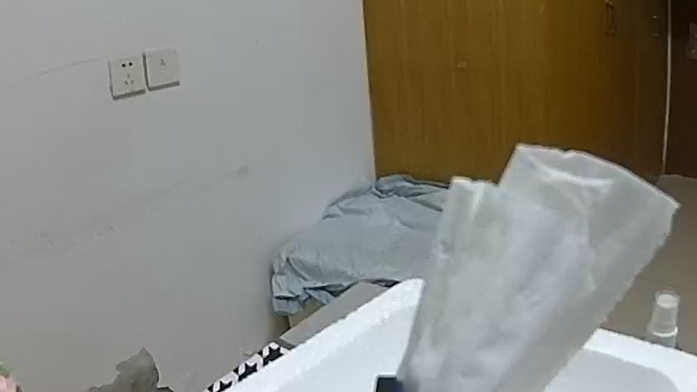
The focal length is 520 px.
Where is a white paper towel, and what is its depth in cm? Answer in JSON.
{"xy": [535, 256], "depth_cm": 9.7}
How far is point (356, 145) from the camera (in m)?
1.592
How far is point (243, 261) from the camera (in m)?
1.302
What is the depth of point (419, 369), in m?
0.105
